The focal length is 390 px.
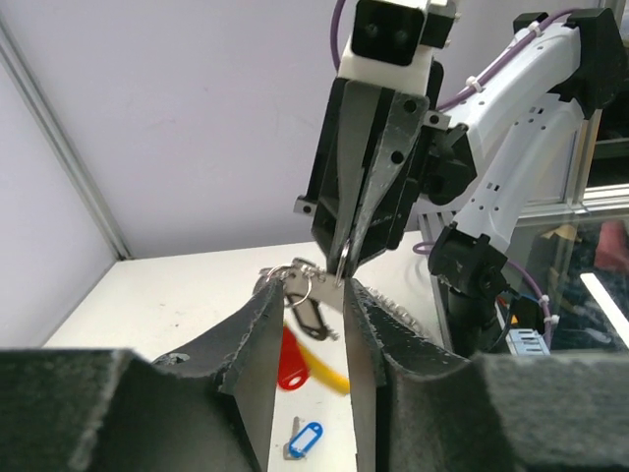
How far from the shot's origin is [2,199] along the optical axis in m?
0.684

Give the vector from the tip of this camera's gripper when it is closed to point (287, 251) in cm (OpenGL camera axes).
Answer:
(-5.7, -0.6, -65.3)

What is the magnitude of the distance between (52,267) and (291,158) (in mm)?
529

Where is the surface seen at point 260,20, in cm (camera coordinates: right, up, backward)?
(-9.0, 36.5, -63.6)

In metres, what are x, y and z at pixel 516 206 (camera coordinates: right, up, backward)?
(0.246, 0.040, -0.467)

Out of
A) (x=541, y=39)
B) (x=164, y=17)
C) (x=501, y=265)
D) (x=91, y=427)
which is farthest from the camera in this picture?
(x=164, y=17)

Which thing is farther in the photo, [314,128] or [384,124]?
[314,128]

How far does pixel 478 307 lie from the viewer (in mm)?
514

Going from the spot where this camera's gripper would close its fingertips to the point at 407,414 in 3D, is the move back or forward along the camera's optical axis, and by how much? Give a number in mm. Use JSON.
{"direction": "back", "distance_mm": 99}

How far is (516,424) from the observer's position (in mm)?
31

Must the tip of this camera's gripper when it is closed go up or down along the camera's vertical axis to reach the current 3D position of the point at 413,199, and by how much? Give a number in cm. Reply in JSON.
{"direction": "up", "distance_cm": 4.5}

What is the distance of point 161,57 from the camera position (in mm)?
692

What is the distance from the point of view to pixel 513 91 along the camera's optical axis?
387 mm

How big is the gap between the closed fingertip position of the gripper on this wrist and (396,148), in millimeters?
116

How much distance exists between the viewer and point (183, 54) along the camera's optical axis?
0.683m

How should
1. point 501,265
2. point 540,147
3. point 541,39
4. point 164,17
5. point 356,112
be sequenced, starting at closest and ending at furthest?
point 356,112, point 541,39, point 540,147, point 501,265, point 164,17

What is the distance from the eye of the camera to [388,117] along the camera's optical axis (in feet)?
0.755

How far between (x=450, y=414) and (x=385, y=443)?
0.113 feet

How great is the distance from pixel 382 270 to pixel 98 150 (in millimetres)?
649

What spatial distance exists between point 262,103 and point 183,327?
43.1cm

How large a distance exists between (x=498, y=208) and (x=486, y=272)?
0.079 meters

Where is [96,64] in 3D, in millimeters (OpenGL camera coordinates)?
(-409, 329, -715)

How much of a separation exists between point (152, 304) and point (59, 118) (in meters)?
0.438

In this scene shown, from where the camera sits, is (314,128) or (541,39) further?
(314,128)

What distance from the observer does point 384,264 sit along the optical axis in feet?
2.315

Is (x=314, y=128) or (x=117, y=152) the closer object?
(x=314, y=128)

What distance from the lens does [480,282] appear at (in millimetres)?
469
